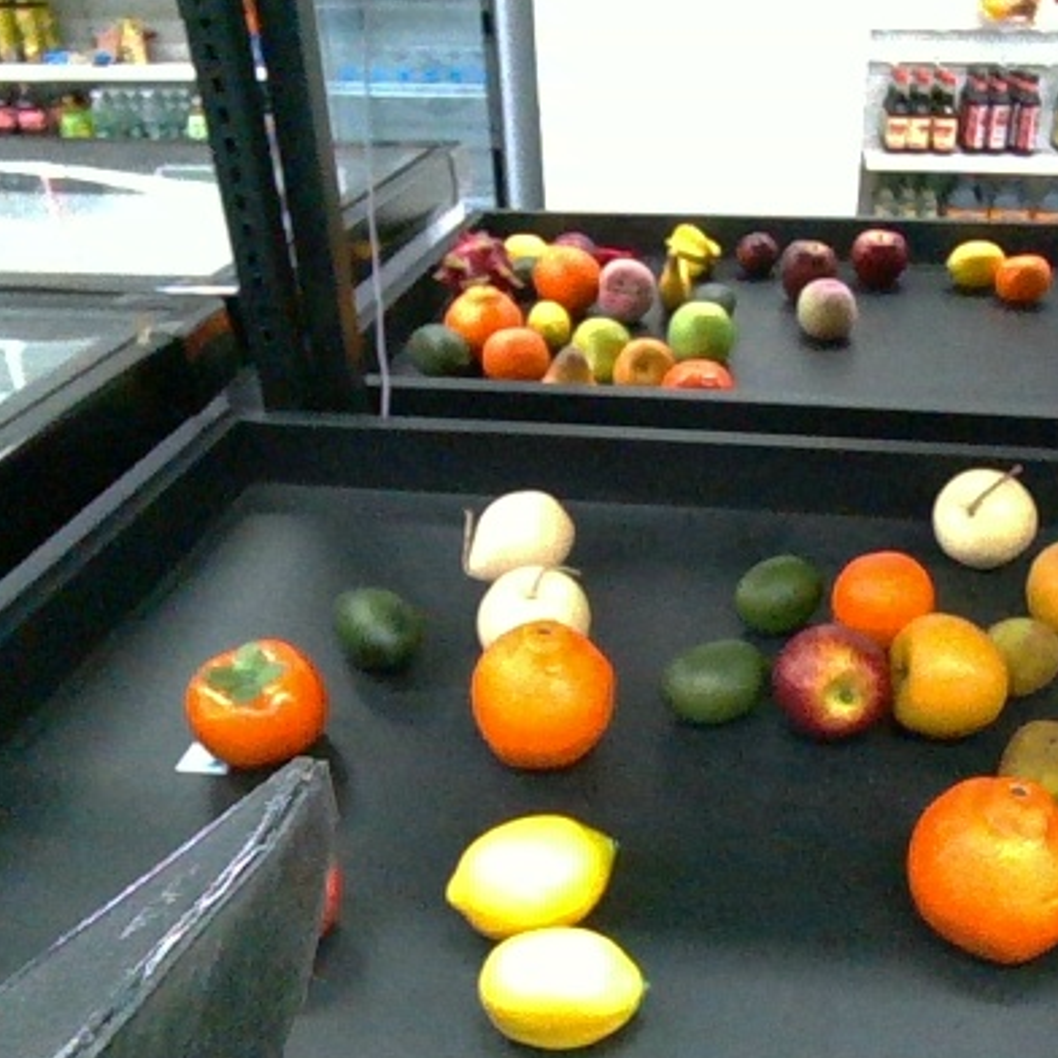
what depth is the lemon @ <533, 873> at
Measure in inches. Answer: 23.3 inches
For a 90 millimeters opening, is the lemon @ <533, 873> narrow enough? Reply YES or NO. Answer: YES
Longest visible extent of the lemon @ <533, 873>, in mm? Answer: 97 millimeters
